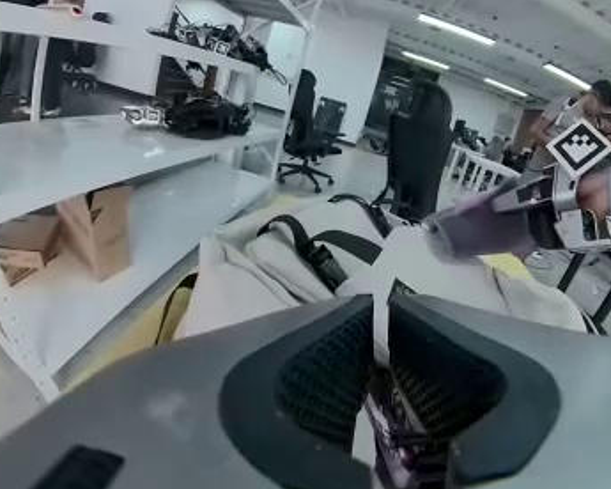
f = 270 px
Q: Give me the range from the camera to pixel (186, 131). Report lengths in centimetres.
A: ~120.4 cm.
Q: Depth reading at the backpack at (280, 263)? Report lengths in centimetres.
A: ~24.0 cm.
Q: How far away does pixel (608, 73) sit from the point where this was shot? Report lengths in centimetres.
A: ~189.7 cm.
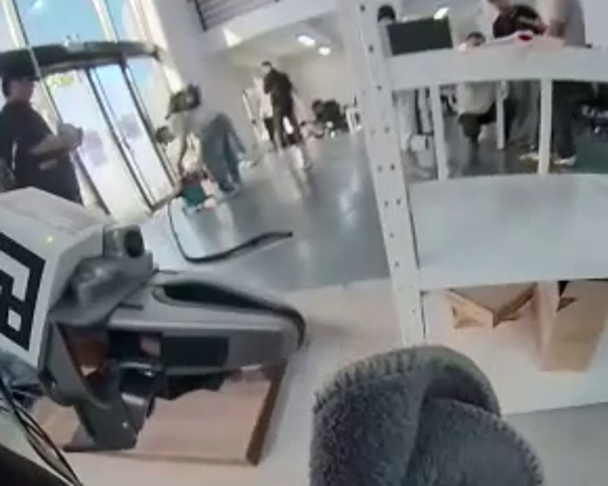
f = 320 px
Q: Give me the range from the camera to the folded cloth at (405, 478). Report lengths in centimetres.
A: ~5.7 cm.
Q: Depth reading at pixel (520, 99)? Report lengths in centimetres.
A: ~261.2 cm.
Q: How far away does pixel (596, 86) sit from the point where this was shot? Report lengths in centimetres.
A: ~292.4 cm.
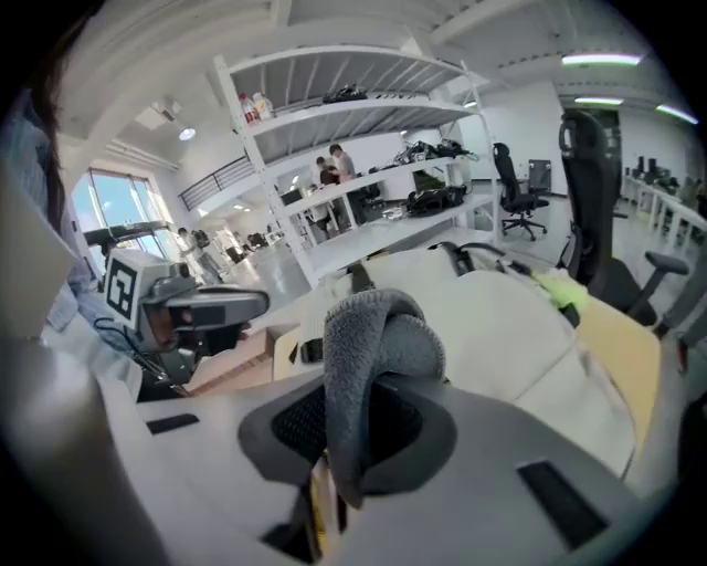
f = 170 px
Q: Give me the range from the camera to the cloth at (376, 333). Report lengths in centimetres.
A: ~7.4 cm.
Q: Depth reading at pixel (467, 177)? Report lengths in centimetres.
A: ~158.8 cm.
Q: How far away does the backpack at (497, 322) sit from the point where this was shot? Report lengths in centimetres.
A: ~14.9 cm.
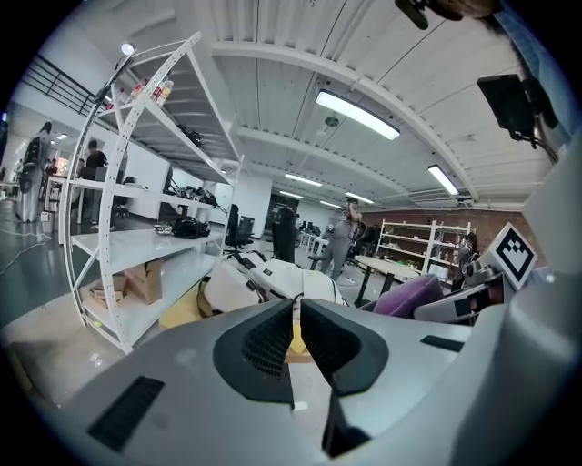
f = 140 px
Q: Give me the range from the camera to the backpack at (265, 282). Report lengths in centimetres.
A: ~42.5 cm.
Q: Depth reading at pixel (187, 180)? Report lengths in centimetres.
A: ~397.9 cm.
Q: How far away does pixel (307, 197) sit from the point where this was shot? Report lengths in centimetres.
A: ~567.2 cm.
